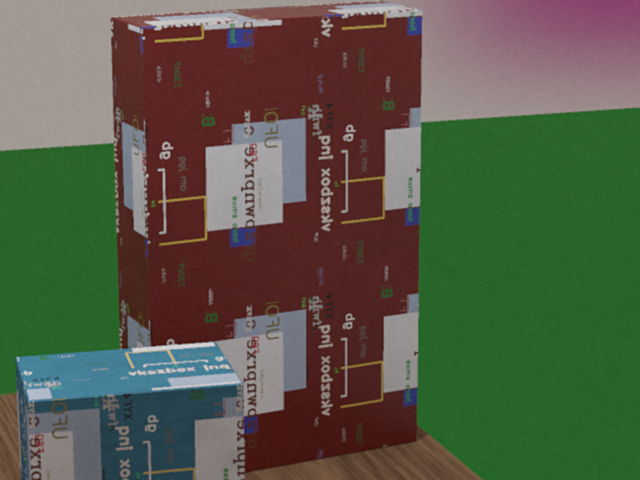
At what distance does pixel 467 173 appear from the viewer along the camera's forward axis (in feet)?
16.920

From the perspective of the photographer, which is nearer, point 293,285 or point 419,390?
point 293,285

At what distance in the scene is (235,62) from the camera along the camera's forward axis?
3.494 ft

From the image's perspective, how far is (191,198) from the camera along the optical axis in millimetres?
1072

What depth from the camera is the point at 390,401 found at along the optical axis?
45.94 inches

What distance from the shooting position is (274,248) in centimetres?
110.4

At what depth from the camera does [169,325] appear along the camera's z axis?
3.556 ft

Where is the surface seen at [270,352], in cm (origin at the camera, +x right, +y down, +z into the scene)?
(-3.1, 6.9, 111.9)

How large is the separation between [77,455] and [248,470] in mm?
334

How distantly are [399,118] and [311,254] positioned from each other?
100 millimetres

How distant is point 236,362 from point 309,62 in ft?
0.618

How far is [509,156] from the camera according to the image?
5.388 meters

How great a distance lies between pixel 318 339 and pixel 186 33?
0.214 m

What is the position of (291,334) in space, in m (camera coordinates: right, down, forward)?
(-0.018, 0.059, 1.123)

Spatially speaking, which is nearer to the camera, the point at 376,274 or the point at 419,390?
the point at 376,274

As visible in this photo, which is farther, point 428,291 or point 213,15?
point 428,291

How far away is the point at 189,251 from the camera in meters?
1.079
